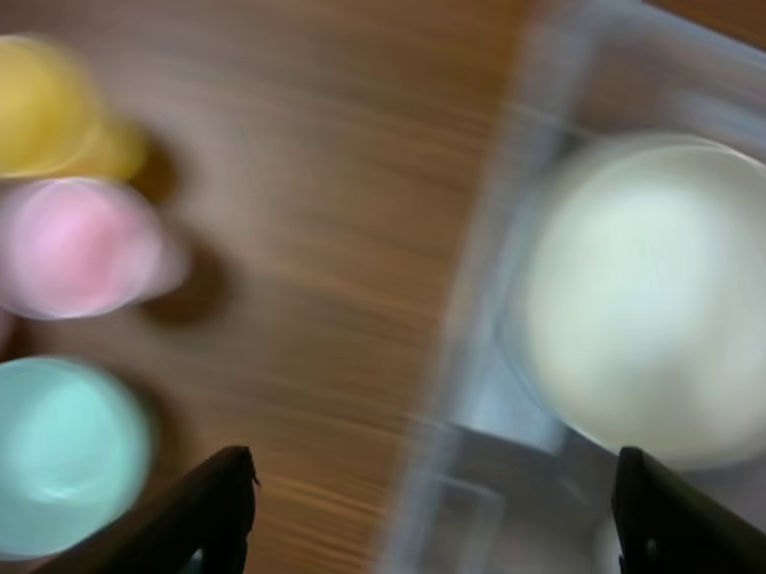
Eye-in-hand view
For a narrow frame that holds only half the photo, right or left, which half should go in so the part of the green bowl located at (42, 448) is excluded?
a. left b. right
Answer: b.
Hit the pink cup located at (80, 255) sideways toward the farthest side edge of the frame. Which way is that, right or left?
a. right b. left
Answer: a.
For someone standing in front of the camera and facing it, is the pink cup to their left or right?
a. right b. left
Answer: a.
